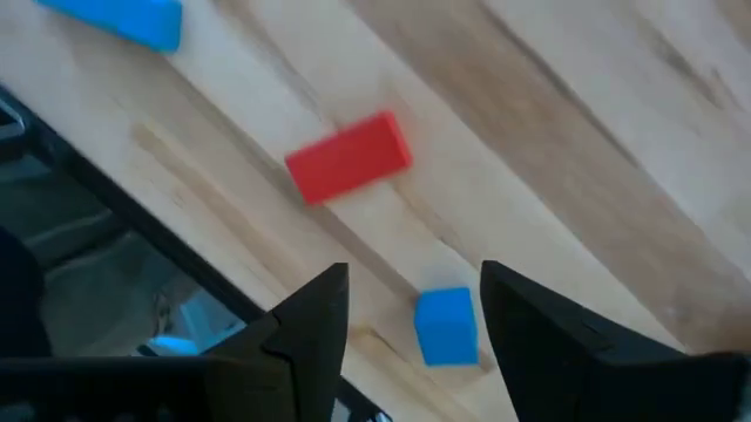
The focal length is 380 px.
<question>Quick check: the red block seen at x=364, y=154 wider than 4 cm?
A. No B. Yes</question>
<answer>A</answer>
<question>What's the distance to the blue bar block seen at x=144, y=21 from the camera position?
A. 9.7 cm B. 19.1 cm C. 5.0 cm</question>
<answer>B</answer>
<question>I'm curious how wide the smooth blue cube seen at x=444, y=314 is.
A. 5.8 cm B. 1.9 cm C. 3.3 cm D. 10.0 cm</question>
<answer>C</answer>
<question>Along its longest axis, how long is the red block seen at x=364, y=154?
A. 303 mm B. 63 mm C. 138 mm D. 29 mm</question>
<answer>B</answer>
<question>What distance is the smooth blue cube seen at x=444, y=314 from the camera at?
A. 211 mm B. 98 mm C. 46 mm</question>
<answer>A</answer>
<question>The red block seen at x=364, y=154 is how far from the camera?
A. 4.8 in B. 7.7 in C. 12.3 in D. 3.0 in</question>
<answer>B</answer>
